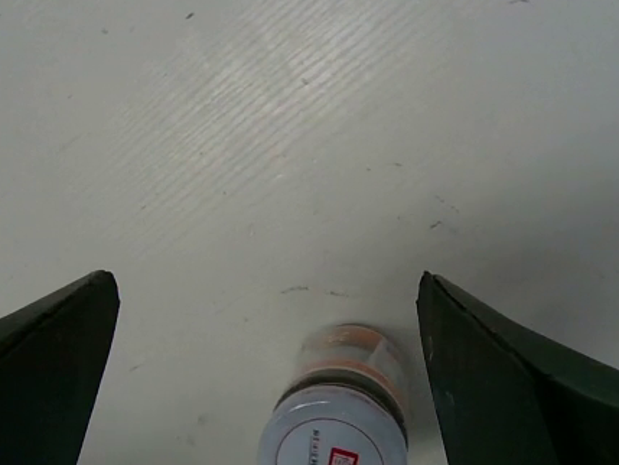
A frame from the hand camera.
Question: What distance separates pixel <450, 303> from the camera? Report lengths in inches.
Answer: 4.9

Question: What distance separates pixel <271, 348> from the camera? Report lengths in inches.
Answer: 12.8

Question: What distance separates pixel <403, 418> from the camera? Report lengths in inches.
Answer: 9.3

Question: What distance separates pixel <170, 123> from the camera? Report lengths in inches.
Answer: 12.4

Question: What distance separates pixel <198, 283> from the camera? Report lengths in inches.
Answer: 12.9

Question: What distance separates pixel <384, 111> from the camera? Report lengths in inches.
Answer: 11.6

